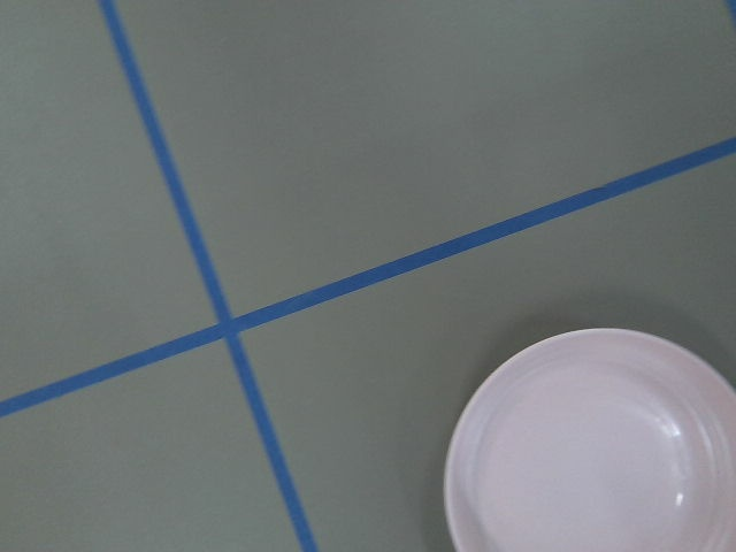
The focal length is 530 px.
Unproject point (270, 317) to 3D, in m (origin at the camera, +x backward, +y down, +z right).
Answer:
(-0.362, 0.027, -0.066)

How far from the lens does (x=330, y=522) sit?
35.8cm

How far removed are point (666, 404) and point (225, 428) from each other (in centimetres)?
29.1

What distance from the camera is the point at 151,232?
364 millimetres

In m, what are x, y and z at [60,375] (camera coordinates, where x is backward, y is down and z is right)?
(-0.363, 0.066, -0.210)

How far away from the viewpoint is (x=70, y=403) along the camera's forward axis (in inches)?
14.26

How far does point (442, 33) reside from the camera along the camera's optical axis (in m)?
0.365

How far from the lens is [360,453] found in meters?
0.358

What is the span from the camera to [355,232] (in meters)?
0.362

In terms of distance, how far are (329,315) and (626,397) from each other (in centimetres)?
20.3

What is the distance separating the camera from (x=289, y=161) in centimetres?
36.4

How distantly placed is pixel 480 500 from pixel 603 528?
8.3 cm

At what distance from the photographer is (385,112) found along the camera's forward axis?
364 mm

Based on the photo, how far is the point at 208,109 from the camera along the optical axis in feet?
1.201

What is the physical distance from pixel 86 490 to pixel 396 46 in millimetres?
368

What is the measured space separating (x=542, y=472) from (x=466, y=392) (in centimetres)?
7.1

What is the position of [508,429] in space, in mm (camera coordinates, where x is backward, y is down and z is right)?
(-350, 99, 92)

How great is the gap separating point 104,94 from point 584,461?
408 mm
